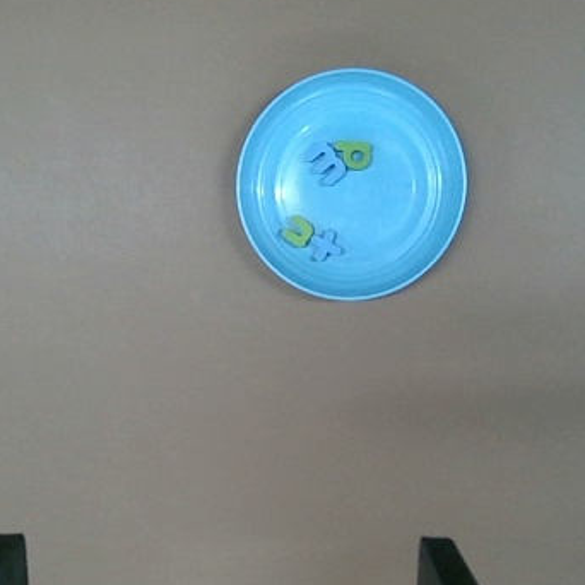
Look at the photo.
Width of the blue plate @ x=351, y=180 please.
7.8 in
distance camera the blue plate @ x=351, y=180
23.3 in
